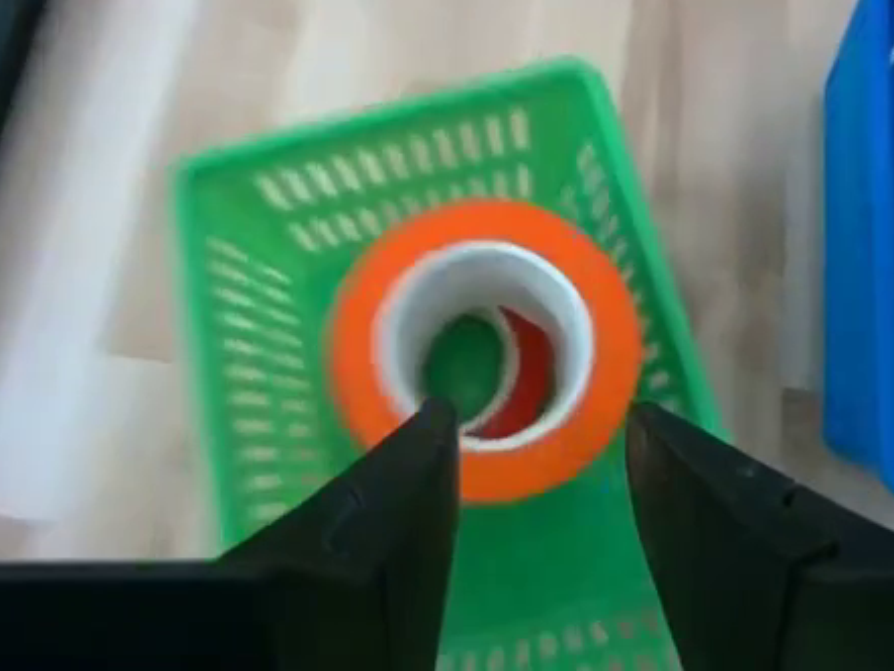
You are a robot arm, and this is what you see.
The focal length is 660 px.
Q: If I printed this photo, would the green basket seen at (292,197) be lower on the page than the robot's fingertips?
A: no
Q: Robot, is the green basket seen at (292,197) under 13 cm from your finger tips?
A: yes
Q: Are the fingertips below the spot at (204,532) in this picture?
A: no
